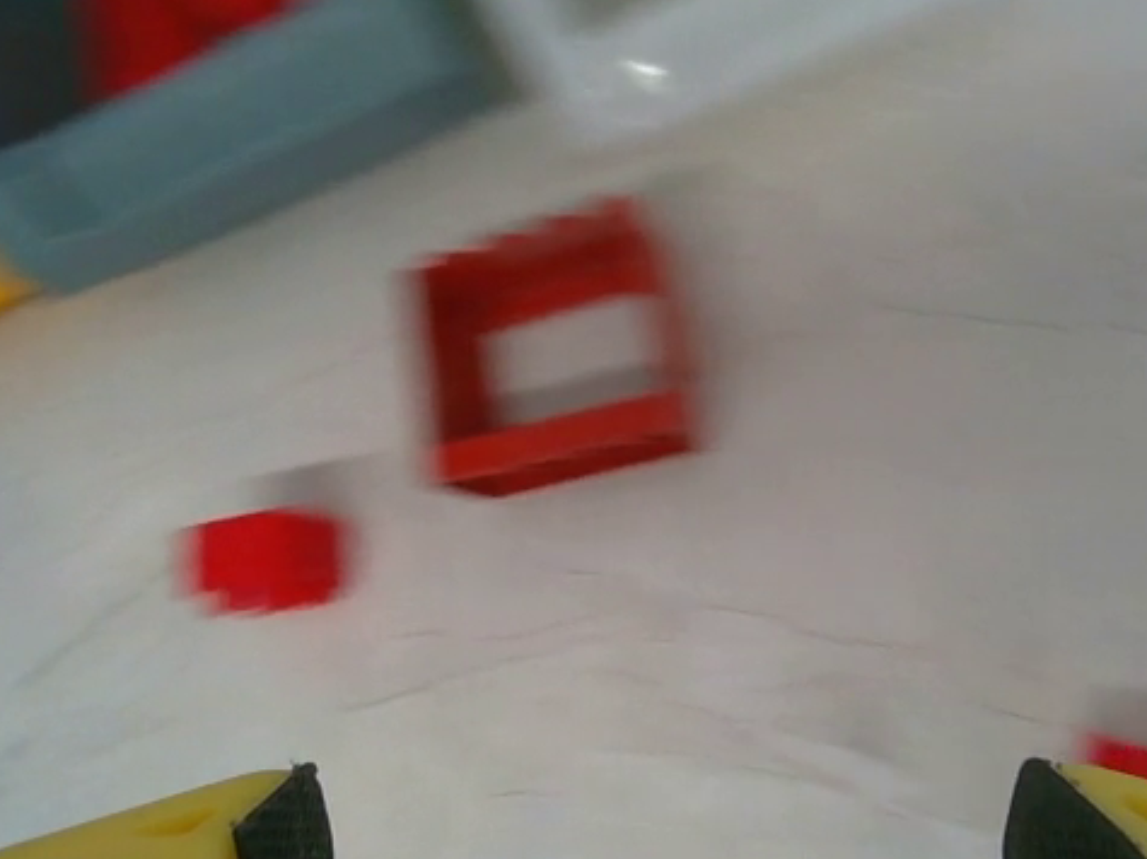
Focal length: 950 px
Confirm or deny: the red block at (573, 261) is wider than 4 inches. no
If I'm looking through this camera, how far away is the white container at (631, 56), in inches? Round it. 9 inches
